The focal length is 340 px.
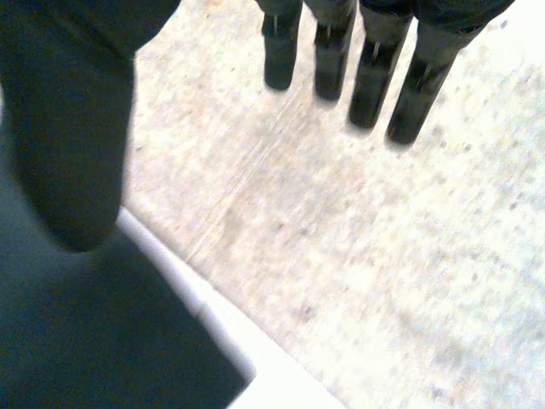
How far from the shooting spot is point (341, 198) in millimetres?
514

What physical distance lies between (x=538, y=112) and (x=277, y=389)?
0.500m

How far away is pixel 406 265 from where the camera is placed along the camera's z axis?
47.8cm

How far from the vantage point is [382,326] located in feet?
1.574

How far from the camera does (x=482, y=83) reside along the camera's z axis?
46.8 cm

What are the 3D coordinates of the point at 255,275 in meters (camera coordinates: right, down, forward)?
(-0.022, 0.120, 0.544)

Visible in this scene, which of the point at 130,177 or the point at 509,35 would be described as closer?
the point at 509,35

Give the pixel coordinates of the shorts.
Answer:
[94, 342]

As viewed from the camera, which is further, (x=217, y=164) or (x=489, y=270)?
(x=217, y=164)

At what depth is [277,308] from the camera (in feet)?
1.734

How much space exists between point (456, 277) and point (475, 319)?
0.059 m

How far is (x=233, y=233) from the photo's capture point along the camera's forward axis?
1.844ft

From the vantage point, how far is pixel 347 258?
1.652ft

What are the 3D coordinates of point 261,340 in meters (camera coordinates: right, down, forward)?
(-0.012, 0.210, 0.507)

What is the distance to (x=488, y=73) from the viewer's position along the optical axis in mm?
466

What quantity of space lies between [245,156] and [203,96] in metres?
0.142

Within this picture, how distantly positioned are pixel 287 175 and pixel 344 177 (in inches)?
3.57
